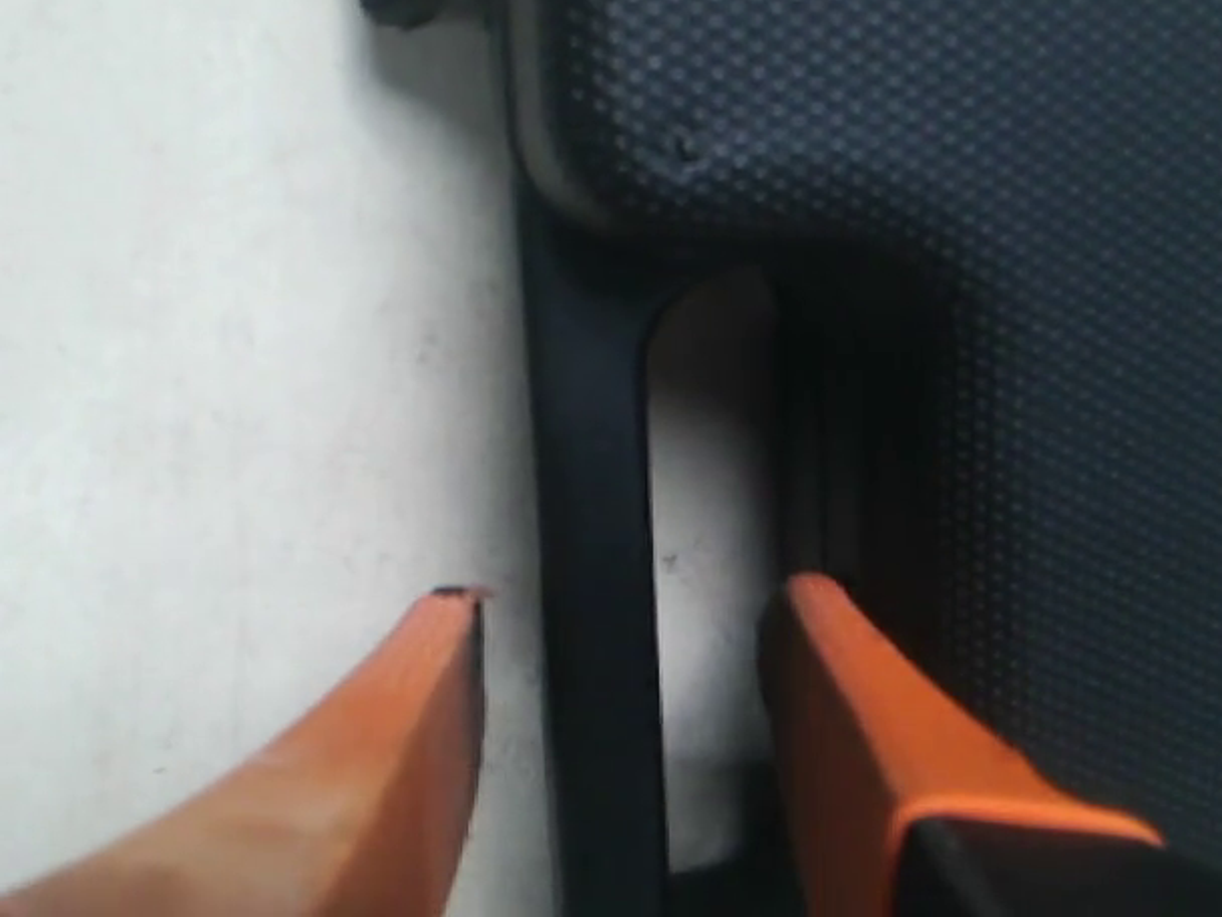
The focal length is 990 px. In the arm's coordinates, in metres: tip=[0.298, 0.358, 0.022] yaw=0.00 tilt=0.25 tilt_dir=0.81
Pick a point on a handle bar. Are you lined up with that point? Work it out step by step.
Handle bar: pixel (591, 455)
Going straight down, the gripper lands at: (634, 652)
Gap right in the image ~ -0.006 m
Gap up in the image ~ 0.024 m
Image right, in the arm's axes = (cos(yaw), sin(yaw)) = (cos(0.00), sin(0.00)) = (1.000, 0.000)
Image up, in the arm's axes = (-sin(yaw), cos(yaw)) = (0.000, 1.000)
Move = gap right * image right + gap up * image up = -0.006 * (1.000, 0.000) + 0.024 * (0.000, 1.000) = (-0.006, 0.024) m
Target = tip + move = (0.298, 0.358) + (-0.006, 0.024) = (0.292, 0.382) m
Distance to move = sqrt((-0.006)**2 + 0.024**2) = 0.025 m
Lined up (within 0.02 m)? 0.025 >= 0.02, so no
